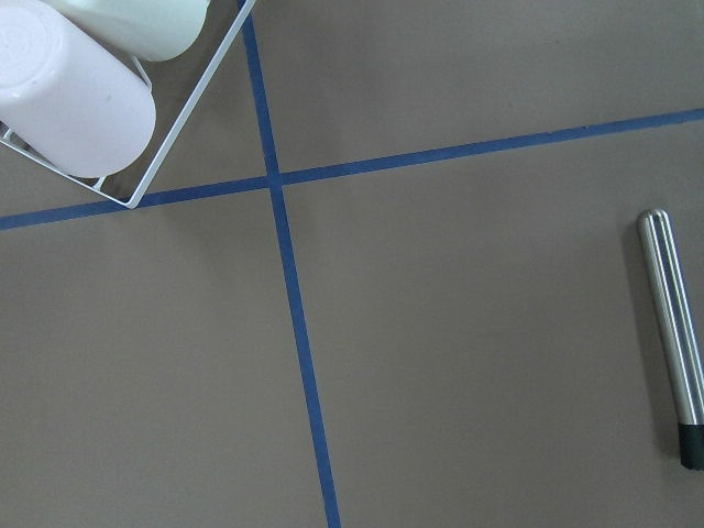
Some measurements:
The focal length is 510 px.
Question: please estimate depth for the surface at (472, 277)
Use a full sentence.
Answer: The camera sees the surface at (472, 277) at a depth of 41.4 cm.

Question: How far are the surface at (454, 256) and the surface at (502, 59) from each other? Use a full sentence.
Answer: Taking depth into account, the surface at (454, 256) and the surface at (502, 59) are 17.3 cm apart.

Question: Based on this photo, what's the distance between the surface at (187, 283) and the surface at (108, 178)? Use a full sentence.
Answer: In the real scene, the surface at (187, 283) and the surface at (108, 178) are separated by 10.0 cm, point to point.

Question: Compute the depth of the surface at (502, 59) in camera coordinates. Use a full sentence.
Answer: The range from the camera to the surface at (502, 59) is 43.2 cm.

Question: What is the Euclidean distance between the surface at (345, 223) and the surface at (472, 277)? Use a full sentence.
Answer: The estimated distance from the surface at (472, 277) to the surface at (345, 223) is 11.1 cm.

